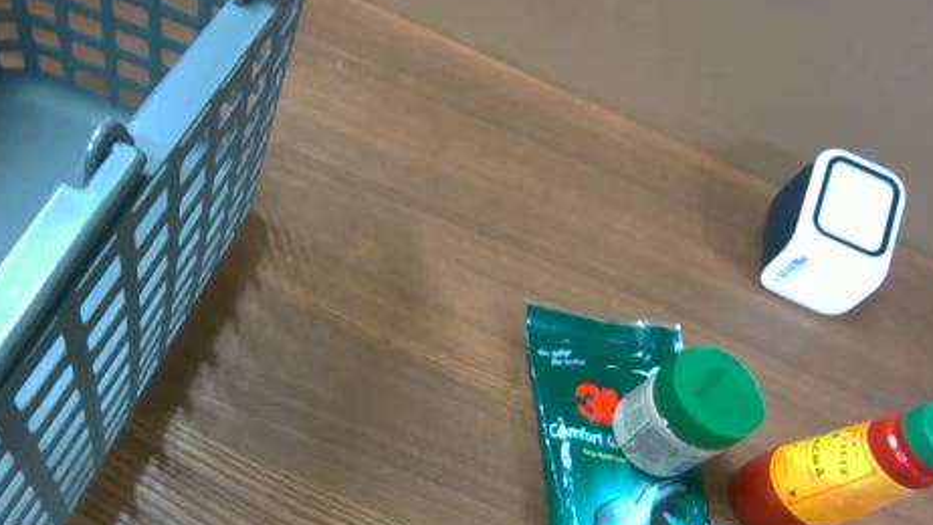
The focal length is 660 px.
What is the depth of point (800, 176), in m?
0.614
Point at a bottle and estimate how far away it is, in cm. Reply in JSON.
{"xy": [833, 475], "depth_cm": 41.1}
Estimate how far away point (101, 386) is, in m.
0.295
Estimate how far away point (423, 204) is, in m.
0.573
